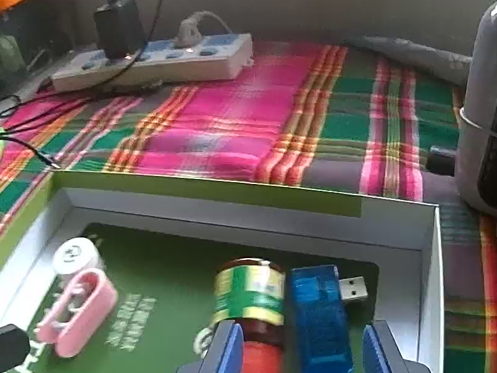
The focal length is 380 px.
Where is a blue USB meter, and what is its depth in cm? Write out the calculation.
Position in the image: (320, 323)
Opposite edges: (294, 327), (347, 320)
Apparent size = √((347 - 294)² + (327 - 320)²) = 53 px
Real size ≈ 2.3 cm
Depth = focal length × real size / apparent size = 380 × 2.3 / 53 = 16.5 cm
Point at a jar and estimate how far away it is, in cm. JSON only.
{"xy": [253, 309], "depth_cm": 14.9}
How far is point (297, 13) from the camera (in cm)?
43.2
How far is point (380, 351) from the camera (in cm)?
10.1
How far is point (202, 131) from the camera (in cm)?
29.1
